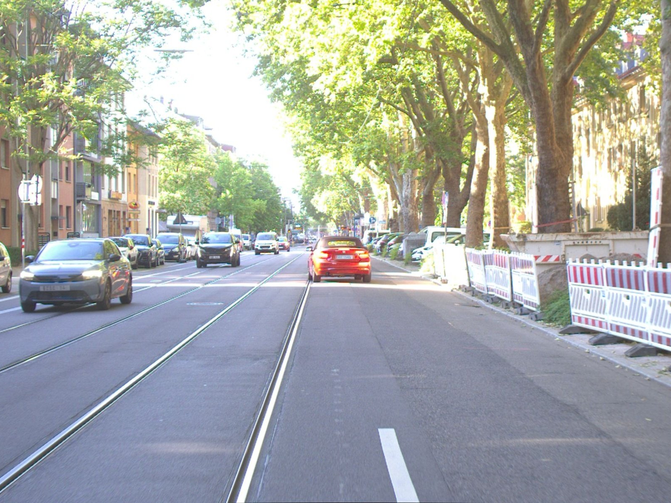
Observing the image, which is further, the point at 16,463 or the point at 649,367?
the point at 649,367

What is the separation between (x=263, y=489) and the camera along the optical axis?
27.9 feet

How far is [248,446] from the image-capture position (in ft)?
33.7

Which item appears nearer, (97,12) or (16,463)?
(16,463)

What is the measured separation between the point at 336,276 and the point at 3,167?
28407 mm

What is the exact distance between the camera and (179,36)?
6451 cm

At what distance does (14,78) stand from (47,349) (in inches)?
1678

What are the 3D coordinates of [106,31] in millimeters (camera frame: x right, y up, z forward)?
(-9521, 9102, 59804)

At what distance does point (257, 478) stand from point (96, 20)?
5112cm

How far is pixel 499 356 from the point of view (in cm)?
1810

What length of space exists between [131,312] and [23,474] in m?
18.5

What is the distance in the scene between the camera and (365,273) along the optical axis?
43364 millimetres

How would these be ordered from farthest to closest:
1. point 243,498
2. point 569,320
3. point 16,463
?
point 569,320 → point 16,463 → point 243,498

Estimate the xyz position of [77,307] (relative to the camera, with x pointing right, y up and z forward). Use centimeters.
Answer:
(-513, -112, 2863)

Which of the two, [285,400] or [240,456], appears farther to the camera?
[285,400]

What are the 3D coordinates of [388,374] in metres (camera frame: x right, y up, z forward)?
(0.57, -1.32, 15.42)

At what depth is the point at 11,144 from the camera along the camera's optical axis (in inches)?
2708

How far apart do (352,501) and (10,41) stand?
53.8 m

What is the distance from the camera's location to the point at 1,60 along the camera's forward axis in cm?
6296

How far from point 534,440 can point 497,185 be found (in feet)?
153

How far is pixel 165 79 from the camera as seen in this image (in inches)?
2852

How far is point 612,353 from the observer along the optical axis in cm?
1852

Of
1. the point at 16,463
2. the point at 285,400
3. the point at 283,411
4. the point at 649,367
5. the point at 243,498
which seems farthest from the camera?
the point at 649,367
